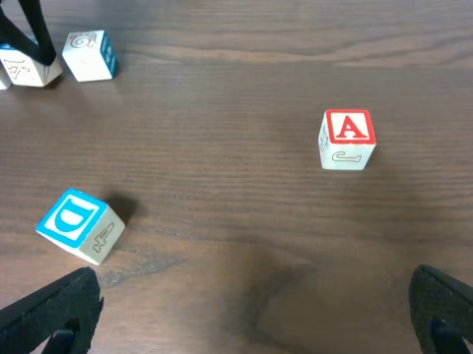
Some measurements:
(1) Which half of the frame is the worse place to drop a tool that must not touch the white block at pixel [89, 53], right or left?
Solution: left
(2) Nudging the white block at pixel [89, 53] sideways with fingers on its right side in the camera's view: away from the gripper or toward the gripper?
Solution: away from the gripper
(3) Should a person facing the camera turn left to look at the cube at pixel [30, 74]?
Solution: no
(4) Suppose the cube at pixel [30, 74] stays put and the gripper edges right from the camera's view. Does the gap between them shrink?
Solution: no
